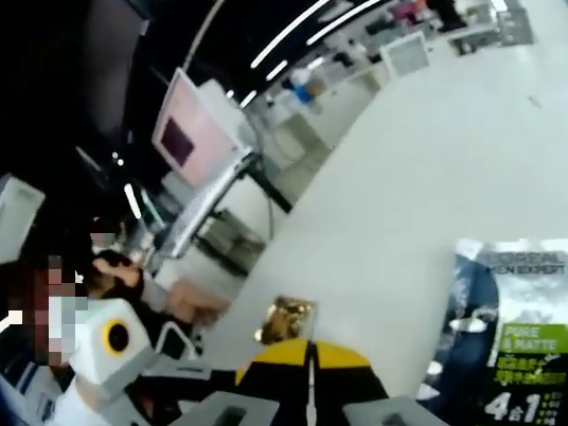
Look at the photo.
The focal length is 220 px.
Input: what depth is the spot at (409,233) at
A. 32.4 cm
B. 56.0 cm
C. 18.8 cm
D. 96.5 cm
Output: C
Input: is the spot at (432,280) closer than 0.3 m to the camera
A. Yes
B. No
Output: A
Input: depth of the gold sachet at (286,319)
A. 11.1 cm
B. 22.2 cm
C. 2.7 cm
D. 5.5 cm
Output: B
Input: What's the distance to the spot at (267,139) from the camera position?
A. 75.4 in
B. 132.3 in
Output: B
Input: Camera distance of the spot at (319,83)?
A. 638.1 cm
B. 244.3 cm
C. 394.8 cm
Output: B
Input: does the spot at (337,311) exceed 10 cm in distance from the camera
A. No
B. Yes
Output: B
